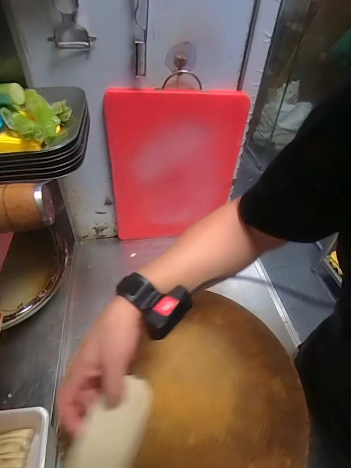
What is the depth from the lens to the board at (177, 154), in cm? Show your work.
Edges: (176, 89), (176, 236)
Physical size parallel to the image plane ≈ 35.6 cm
Size in pixels = 236 − 89 = 147 px
Focal length ≈ 280 px
Depth = focal length × physical size ÷ size in pixels = 280 × 35.6 ÷ 147 = 67.8 cm
